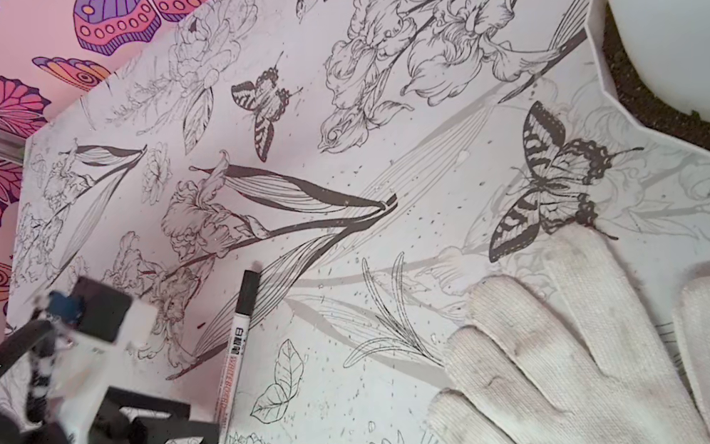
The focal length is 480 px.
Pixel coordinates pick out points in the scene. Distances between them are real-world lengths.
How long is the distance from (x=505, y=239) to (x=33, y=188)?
2.317 feet

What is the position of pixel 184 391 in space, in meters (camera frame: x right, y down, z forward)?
(-0.154, 0.143, 0.416)

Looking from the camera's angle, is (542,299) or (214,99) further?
(214,99)

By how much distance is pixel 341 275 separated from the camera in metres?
0.347

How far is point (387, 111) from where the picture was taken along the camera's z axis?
0.359m

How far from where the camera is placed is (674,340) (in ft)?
0.742

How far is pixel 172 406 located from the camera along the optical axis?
35.4 centimetres

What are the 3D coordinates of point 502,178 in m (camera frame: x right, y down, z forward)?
(0.088, -0.023, 0.297)

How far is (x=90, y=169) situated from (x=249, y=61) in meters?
0.287

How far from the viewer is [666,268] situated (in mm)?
237

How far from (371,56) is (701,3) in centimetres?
24.7

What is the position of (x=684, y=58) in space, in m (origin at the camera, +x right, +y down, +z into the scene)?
(0.129, -0.059, 0.200)

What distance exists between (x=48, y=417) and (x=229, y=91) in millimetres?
308

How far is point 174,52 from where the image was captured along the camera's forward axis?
0.551 m

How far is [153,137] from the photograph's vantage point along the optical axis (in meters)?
0.539

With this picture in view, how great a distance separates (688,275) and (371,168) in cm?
20.1

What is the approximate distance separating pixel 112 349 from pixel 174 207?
0.721ft

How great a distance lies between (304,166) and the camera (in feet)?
1.296

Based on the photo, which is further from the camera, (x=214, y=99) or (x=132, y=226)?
(x=132, y=226)

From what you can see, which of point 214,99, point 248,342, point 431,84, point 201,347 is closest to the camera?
point 431,84

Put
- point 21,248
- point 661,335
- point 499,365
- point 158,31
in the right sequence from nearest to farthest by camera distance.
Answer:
1. point 661,335
2. point 499,365
3. point 158,31
4. point 21,248

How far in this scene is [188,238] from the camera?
46.3cm
